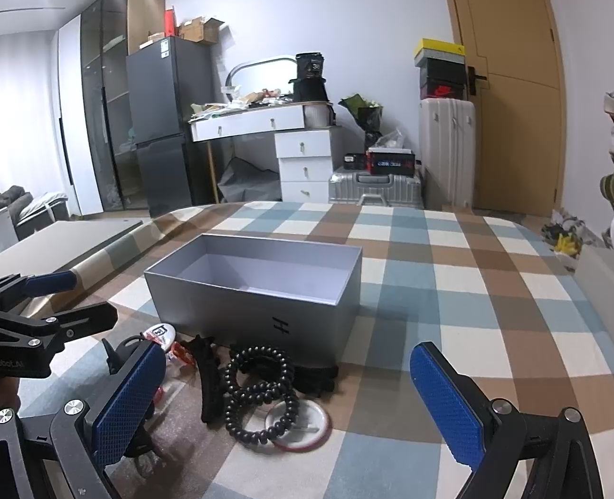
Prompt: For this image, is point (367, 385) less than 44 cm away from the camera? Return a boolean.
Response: true

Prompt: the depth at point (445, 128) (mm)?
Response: approximately 1338 mm

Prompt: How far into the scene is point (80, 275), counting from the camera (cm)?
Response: approximately 32.3 cm

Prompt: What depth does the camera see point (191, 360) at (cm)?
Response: approximately 21.8 cm

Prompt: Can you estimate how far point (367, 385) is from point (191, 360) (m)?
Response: approximately 0.143 m

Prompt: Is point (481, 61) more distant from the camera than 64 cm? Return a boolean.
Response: true

